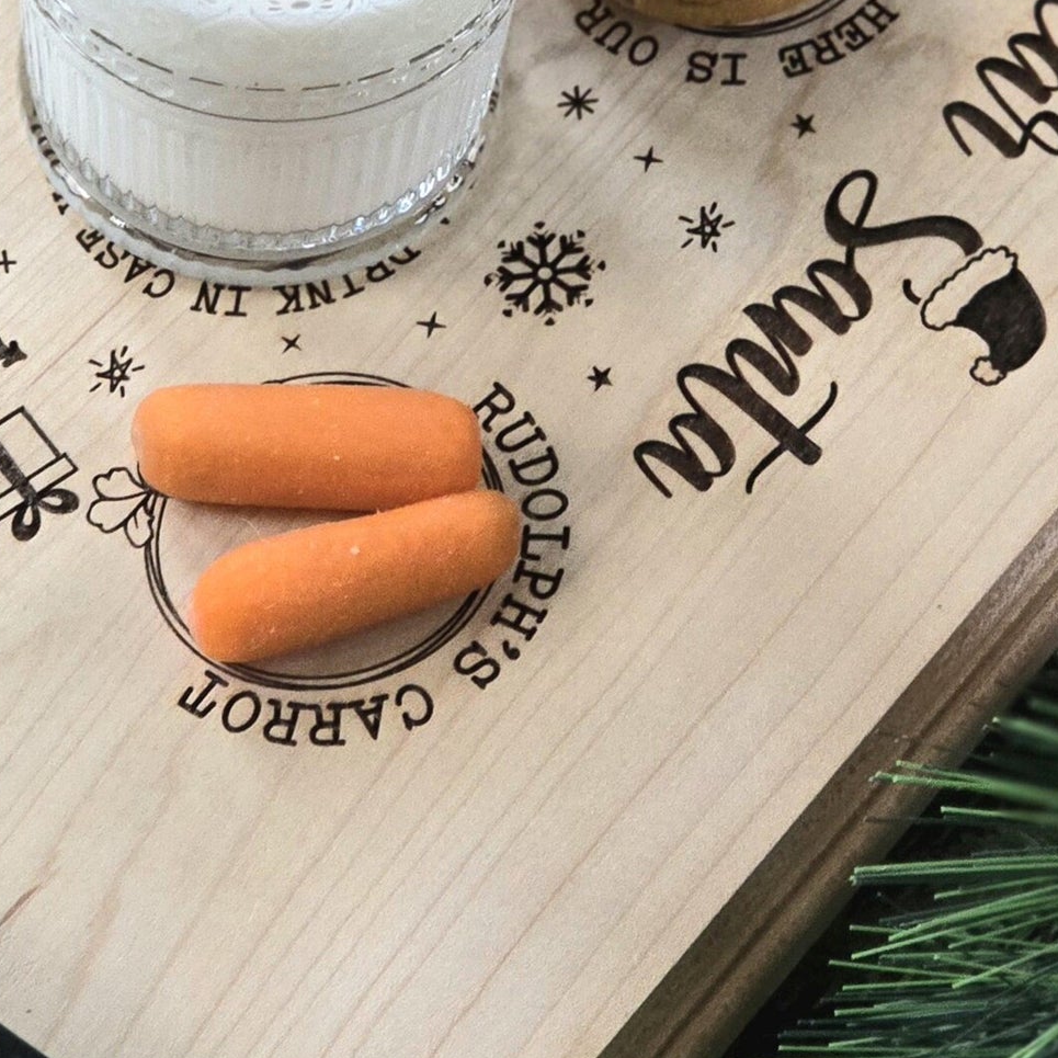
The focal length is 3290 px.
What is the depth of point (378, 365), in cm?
49.7
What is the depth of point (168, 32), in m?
0.452
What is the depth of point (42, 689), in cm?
47.0
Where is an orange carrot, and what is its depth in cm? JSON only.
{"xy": [307, 445], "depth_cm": 47.4}
